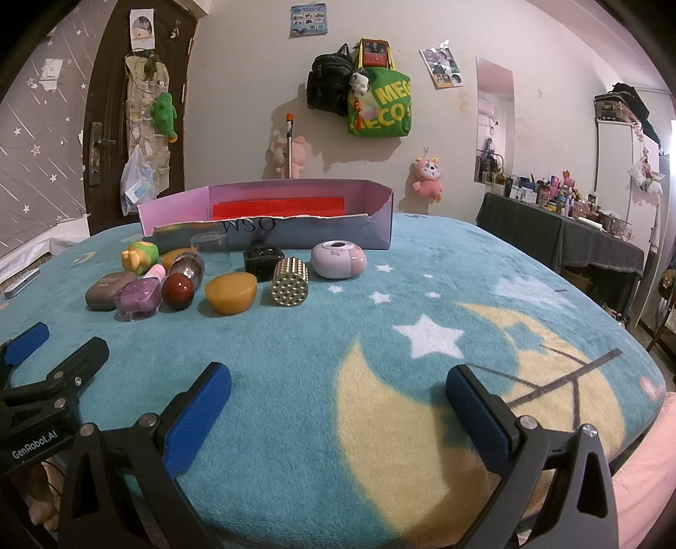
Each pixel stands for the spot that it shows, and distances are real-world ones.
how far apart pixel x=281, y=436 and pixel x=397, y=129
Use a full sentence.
Between pixel x=281, y=436 and pixel x=397, y=129, the distance is 1.352 metres.

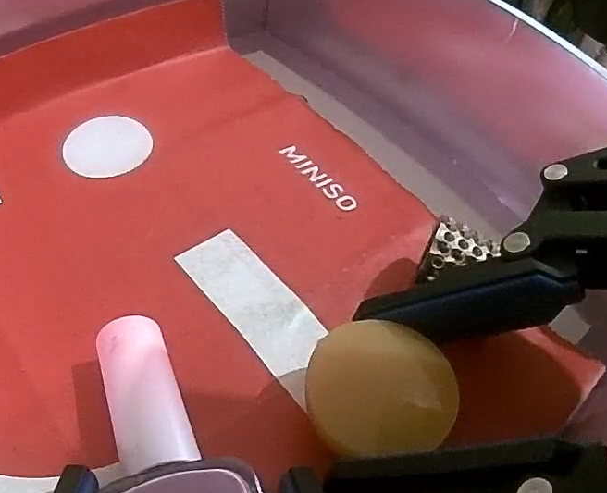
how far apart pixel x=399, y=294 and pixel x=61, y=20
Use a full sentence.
Between pixel x=399, y=294 and pixel x=61, y=20, the distance is 0.158 metres.

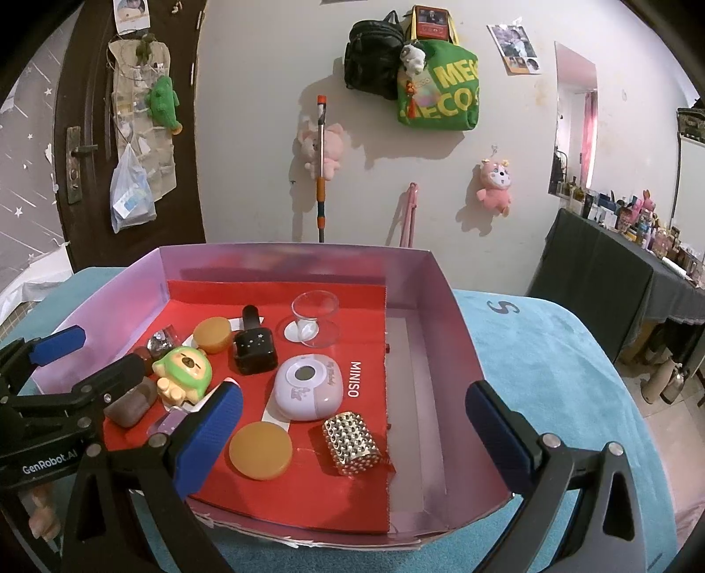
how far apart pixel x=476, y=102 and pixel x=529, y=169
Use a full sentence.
Between pixel x=476, y=102 and pixel x=529, y=169, the distance is 0.438 metres.

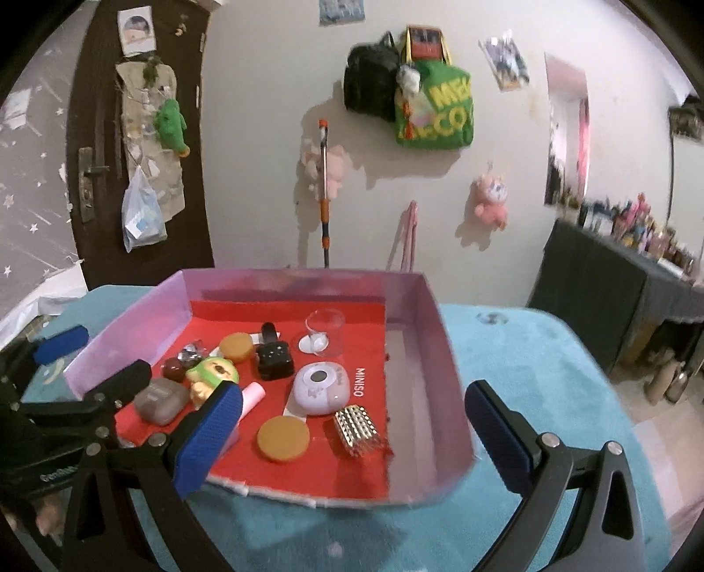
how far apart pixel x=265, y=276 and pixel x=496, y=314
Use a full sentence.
Between pixel x=265, y=276 and pixel x=496, y=314, the distance is 0.308 metres.

